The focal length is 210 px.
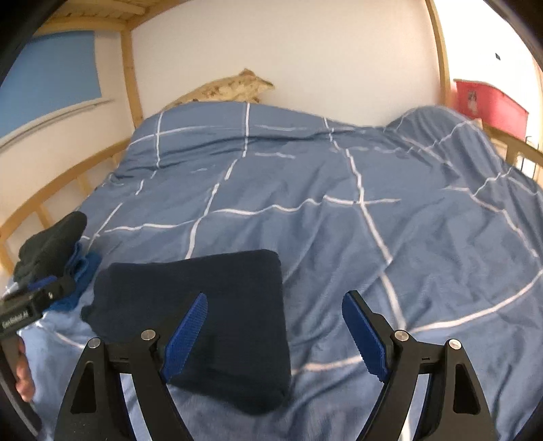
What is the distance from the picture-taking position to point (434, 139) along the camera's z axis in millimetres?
550

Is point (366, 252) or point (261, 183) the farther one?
point (261, 183)

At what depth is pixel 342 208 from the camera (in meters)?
0.356

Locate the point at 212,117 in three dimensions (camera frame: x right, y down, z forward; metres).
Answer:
(-0.216, -0.413, 0.640)

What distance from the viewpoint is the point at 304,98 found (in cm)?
89.3

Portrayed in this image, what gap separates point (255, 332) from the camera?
0.556 feet

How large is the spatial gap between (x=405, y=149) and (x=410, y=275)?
538mm

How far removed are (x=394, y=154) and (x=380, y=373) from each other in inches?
25.03

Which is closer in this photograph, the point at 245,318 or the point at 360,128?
the point at 245,318

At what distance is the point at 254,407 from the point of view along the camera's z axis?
4.74 inches

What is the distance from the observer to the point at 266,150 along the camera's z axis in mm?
628

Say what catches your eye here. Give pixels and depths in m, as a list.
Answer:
- folded pants [243, 317]: 0.181 m

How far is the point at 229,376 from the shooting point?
13.9 centimetres

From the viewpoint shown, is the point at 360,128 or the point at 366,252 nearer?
the point at 366,252

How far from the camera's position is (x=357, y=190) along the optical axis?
388mm

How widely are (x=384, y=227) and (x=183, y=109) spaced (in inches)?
29.61

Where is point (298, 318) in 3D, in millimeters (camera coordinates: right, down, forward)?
(26, 89, 205)

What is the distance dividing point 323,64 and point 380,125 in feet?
1.444
